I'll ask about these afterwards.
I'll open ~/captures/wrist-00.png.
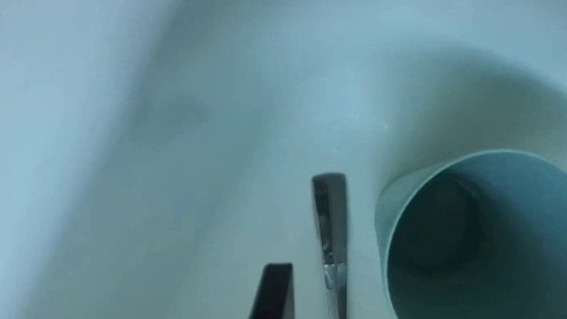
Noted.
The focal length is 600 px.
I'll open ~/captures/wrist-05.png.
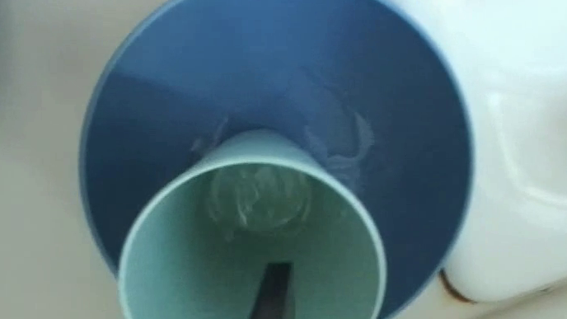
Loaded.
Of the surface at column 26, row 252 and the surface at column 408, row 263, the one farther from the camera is the surface at column 26, row 252.
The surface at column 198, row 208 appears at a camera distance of 30.0 centimetres.
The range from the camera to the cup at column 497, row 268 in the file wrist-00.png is 29.0 centimetres.
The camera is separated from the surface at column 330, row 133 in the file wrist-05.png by 31.5 centimetres.
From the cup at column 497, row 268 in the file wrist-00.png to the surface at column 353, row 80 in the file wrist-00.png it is 12.5 centimetres.
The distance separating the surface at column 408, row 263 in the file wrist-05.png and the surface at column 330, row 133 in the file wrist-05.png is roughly 7.9 centimetres.
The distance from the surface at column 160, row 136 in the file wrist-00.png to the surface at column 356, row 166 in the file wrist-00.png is 10.6 centimetres.
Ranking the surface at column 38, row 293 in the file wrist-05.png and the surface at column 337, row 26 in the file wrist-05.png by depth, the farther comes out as the surface at column 38, row 293 in the file wrist-05.png.
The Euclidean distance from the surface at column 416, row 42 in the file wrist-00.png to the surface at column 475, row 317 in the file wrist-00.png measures 14.7 centimetres.
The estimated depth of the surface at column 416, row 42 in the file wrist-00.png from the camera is 32.3 centimetres.
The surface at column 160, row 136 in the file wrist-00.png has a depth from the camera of 33.4 centimetres.
